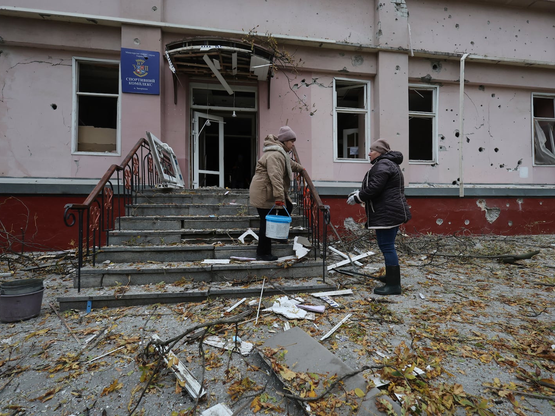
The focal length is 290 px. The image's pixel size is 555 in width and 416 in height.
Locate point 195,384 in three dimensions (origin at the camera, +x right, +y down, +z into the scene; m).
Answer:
(-0.53, 1.15, 1.89)

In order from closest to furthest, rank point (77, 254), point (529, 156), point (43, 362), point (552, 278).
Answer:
1. point (43, 362)
2. point (552, 278)
3. point (77, 254)
4. point (529, 156)

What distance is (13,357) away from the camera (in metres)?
2.27

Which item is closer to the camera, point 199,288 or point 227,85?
point 199,288

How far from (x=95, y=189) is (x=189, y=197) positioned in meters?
1.66

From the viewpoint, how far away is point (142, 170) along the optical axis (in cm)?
584

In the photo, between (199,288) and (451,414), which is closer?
(451,414)

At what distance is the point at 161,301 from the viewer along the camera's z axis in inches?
125

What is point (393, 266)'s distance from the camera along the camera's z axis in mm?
3435

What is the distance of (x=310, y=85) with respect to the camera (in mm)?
6930

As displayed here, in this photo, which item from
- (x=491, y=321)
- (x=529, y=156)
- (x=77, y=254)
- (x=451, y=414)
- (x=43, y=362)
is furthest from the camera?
(x=529, y=156)

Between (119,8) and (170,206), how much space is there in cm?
467

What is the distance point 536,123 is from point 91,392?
1096 cm

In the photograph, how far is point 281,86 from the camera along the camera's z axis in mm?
6808

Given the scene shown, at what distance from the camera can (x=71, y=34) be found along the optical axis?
19.8 feet

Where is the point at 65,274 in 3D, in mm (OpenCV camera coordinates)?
(-3038, 950, 4193)

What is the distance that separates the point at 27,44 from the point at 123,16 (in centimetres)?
198

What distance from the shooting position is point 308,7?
22.5 feet

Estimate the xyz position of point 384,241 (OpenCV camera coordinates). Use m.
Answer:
(1.27, 0.39, 3.42)

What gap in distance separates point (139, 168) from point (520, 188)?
29.9 feet

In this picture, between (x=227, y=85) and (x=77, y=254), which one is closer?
(x=77, y=254)

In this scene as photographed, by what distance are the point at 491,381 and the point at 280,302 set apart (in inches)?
72.3

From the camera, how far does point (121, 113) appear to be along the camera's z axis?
6.12m
